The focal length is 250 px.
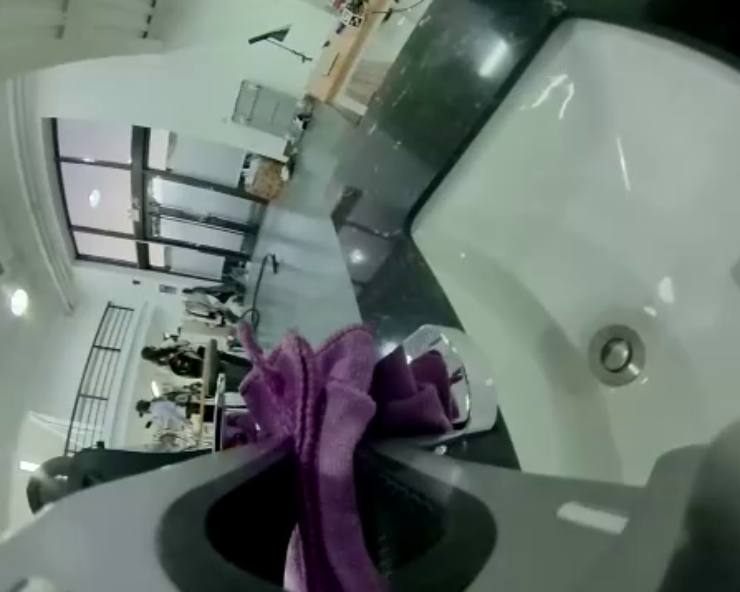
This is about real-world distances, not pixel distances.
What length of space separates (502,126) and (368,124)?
27.4cm

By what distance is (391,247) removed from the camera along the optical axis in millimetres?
317

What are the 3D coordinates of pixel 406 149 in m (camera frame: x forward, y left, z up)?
(0.316, -0.053, 0.194)

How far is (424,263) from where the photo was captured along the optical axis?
274mm

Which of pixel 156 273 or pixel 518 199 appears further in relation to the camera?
pixel 156 273

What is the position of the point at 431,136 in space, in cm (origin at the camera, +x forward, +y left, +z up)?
(28.1, -7.9, 19.1)

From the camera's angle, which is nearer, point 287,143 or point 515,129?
point 515,129

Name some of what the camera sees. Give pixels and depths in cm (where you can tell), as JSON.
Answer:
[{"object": "purple cloth", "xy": [325, 437], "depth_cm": 8.3}, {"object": "chrome faucet", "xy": [457, 376]}]

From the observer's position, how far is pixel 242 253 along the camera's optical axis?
16.347 ft

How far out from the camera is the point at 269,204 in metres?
4.218

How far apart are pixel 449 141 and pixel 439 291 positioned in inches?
6.55

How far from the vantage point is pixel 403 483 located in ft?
0.215

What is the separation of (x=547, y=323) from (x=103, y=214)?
6.073m

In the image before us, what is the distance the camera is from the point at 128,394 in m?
3.301

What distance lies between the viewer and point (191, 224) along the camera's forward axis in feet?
13.324

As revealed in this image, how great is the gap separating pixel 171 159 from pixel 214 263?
7.805 ft

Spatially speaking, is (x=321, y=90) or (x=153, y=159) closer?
(x=321, y=90)

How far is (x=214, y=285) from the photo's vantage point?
504.6 cm
